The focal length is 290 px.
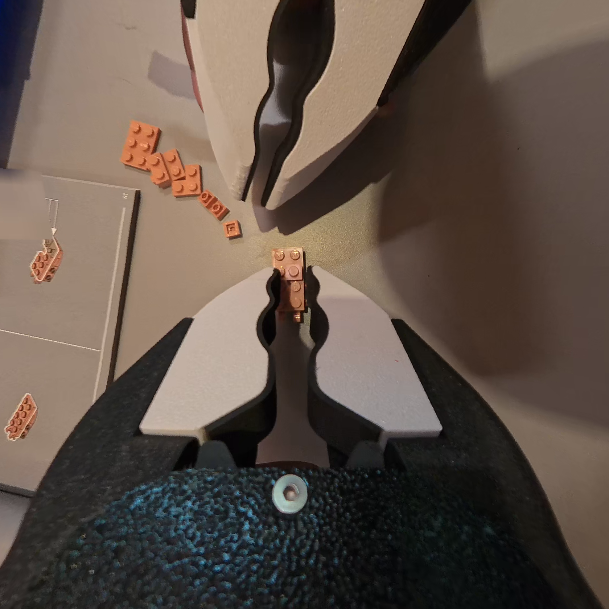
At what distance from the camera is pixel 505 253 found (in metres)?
0.15

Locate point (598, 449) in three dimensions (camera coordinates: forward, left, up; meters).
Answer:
(0.155, -0.147, -0.072)

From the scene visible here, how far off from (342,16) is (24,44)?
20.0 centimetres

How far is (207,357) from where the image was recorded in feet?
0.26

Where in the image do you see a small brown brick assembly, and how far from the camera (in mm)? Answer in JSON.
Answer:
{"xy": [291, 274], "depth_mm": 147}

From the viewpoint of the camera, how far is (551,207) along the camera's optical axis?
0.15 metres

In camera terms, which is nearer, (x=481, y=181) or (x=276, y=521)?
(x=276, y=521)

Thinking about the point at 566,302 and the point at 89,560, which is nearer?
the point at 89,560

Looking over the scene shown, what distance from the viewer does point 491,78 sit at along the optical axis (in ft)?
0.48

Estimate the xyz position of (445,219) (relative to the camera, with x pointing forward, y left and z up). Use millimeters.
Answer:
(153, -73, 45)

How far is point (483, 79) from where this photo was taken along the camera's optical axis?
14.8cm

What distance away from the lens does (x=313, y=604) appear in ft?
0.13

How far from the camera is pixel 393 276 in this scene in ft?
0.51

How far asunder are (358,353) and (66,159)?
198 mm

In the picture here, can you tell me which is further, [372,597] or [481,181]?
[481,181]

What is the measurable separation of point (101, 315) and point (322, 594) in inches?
6.81

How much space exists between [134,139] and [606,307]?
0.26 meters

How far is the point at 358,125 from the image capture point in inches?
4.08
